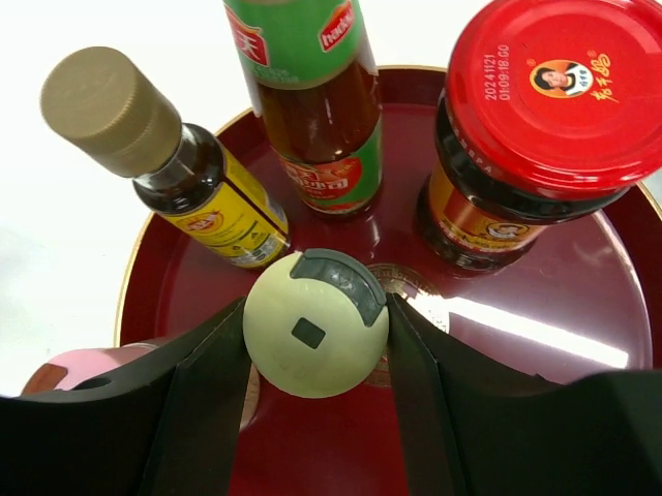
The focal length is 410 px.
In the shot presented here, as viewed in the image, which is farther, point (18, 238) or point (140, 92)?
point (18, 238)

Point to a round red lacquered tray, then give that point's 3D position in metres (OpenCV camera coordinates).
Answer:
(611, 279), at (0.155, 0.015, 0.223)

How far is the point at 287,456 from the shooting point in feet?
0.733

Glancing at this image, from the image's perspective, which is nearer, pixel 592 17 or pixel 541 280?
pixel 592 17

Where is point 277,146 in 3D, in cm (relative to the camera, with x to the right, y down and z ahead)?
(-2.2, -4.3, 16.5)

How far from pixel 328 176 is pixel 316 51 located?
7.0cm

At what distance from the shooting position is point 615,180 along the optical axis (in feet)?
0.337

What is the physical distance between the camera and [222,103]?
0.282 metres

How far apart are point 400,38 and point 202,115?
14.6cm

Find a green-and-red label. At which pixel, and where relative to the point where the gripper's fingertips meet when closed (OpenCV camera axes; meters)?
(302, 50), offset (-0.004, -0.076, -0.035)

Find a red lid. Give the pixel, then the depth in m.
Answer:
[564, 93], 0.108 m

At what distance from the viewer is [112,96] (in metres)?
0.105

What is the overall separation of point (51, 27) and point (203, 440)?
0.369 m

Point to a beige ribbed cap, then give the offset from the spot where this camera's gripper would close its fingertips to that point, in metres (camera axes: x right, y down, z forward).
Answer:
(112,112), offset (-0.052, -0.056, -0.044)

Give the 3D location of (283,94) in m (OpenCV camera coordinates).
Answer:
(-0.016, -0.050, 0.130)

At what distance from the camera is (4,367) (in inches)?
10.21

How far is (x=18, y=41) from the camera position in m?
0.318

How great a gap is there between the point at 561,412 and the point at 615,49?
4.43 inches

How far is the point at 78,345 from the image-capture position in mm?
256

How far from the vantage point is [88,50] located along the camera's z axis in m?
0.110

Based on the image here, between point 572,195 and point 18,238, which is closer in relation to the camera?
point 572,195
